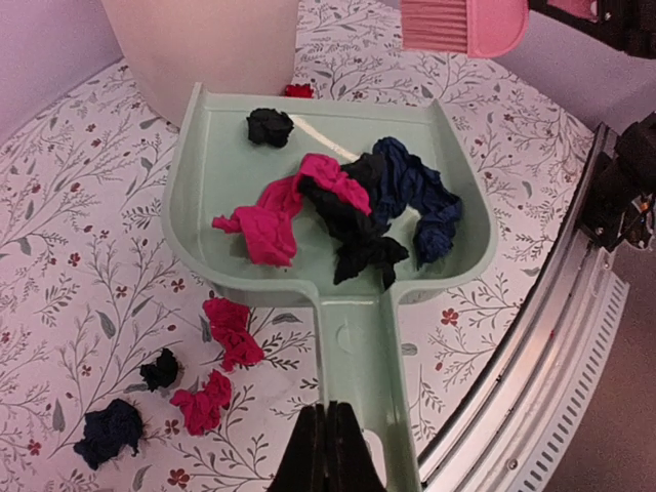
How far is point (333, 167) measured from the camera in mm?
141

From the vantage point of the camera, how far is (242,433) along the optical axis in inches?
10.07

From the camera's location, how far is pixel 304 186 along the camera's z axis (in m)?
0.140

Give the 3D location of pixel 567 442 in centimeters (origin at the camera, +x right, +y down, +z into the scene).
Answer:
(24.4, 20.2, 25.3)

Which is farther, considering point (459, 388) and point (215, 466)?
point (459, 388)

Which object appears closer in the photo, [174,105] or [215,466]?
[215,466]

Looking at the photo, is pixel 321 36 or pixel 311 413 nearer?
pixel 311 413

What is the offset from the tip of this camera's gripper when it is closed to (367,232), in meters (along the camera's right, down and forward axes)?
(0.016, -0.055, 0.038)

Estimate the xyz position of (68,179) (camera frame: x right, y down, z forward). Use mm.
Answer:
(-331, -79, 364)

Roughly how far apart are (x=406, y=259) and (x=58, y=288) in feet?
1.170

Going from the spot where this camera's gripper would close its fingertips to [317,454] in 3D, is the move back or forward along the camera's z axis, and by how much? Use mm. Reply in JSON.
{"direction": "back", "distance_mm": 25}

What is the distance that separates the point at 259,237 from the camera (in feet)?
0.419

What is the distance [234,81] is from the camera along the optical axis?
0.340 meters

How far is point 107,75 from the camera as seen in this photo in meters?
0.467

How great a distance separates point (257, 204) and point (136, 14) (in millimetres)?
252

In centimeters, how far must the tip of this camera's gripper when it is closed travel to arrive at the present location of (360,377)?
1.8

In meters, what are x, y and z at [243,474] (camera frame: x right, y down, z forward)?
(-0.067, 0.191, 0.239)

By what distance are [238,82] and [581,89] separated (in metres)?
0.595

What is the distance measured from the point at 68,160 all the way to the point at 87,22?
26.1 cm

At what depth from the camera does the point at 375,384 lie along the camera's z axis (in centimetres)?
10.5

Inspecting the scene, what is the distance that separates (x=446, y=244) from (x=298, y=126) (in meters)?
0.098

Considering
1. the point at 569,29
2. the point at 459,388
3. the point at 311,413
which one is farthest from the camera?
the point at 569,29

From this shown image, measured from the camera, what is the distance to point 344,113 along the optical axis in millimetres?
188

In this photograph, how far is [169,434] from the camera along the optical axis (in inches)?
9.80

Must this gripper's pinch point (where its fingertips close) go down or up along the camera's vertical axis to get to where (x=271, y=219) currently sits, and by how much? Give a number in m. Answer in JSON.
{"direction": "up", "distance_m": 0.060}

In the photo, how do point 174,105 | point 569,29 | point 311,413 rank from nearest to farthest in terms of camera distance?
point 311,413, point 174,105, point 569,29

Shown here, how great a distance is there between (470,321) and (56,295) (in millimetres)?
428
